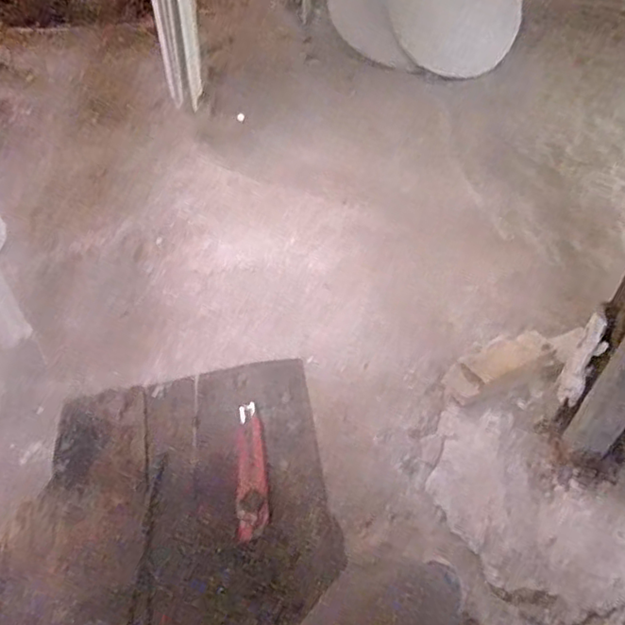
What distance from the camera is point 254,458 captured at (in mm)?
674

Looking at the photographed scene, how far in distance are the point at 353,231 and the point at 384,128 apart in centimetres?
44.6

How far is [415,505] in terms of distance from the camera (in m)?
1.182

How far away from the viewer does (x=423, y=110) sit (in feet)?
6.339

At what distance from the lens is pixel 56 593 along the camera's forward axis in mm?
602

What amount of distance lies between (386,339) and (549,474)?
16.57 inches

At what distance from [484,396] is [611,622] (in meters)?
0.412

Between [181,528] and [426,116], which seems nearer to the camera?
[181,528]

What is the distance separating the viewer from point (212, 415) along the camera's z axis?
714 mm

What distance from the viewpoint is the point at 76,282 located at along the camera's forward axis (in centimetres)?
147.5

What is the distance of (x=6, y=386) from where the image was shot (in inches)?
48.78

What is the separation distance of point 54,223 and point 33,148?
33.7cm

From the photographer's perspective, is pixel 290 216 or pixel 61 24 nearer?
pixel 290 216

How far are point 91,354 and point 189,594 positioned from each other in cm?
83.8

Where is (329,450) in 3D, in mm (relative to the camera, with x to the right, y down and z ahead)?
(34, 268, 1256)

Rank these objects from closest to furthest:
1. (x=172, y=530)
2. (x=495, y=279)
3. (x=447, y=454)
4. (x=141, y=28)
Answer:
(x=172, y=530) < (x=447, y=454) < (x=495, y=279) < (x=141, y=28)

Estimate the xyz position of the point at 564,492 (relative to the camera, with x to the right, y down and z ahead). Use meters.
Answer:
(0.438, 0.313, 1.127)

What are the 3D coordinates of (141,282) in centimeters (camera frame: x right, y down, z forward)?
(-39.5, -6.9, 149.3)

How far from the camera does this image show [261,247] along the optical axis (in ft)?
5.165

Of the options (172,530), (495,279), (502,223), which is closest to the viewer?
(172,530)

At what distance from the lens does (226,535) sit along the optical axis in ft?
2.068

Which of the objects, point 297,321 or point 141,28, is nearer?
point 297,321

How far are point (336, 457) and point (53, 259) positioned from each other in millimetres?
819
